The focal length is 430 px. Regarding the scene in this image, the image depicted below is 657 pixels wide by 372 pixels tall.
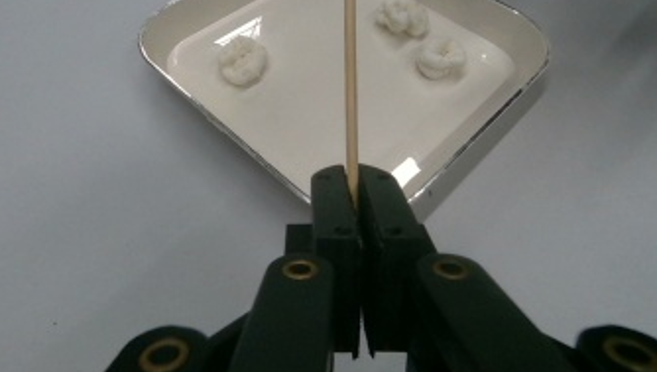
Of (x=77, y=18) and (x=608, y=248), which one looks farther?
(x=77, y=18)

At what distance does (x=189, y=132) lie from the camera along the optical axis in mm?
182

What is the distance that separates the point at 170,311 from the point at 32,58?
0.501ft

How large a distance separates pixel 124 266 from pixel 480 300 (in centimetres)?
12.8

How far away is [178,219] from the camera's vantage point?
160 mm

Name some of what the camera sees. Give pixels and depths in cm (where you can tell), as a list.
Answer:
- white square tray (183, 20): 20.6 cm
- thin wooden skewer (351, 67)

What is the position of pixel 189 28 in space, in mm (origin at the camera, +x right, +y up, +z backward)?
(-70, 80, -210)

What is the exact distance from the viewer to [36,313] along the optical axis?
0.451 ft

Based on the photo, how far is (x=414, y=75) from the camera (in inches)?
8.18

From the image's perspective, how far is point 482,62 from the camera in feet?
0.708

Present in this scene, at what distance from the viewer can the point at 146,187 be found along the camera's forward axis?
166mm

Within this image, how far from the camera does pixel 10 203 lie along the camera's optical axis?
0.158 meters

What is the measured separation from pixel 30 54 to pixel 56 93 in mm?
34

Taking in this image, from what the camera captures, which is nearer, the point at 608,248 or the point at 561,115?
the point at 608,248

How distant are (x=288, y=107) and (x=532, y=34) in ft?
0.403

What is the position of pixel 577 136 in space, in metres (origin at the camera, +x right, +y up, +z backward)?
(0.111, 0.022, -0.196)

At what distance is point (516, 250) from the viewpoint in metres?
0.163

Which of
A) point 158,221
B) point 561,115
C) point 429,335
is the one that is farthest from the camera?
point 561,115
